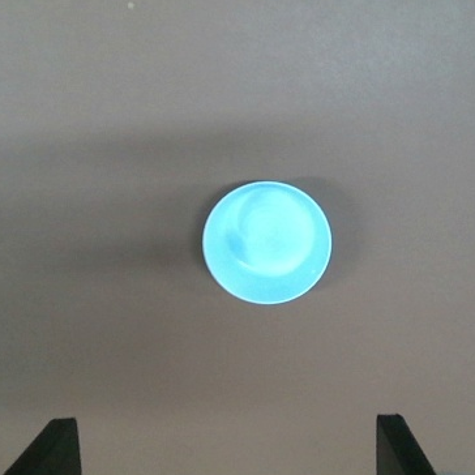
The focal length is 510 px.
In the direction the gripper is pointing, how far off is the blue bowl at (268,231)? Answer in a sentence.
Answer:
The approach-axis offset between the TCP and the blue bowl at (268,231) is 34.8 centimeters.
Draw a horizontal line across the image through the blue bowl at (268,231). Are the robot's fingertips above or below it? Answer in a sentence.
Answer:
In the image, the robot's fingertips are below the blue bowl at (268,231).
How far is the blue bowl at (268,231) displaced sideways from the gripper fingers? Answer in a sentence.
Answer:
I need to move sideways to line up with the blue bowl at (268,231), and the move is 2.0 centimeters to the right.
